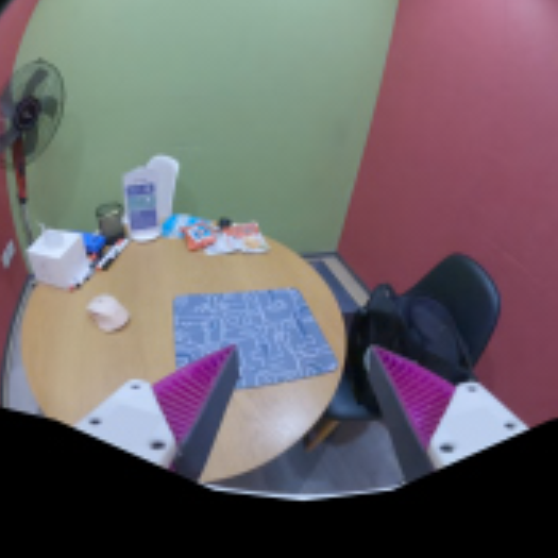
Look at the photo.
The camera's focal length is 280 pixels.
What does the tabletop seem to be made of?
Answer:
Light brown wood
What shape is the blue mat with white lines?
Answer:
Roughly rectangular
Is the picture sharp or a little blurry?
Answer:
A little blurry
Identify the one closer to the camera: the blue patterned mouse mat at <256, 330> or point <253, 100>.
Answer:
blue patterned mouse mat at <256, 330>
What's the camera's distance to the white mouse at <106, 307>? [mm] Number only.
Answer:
483
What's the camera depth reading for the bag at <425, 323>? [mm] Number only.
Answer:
761
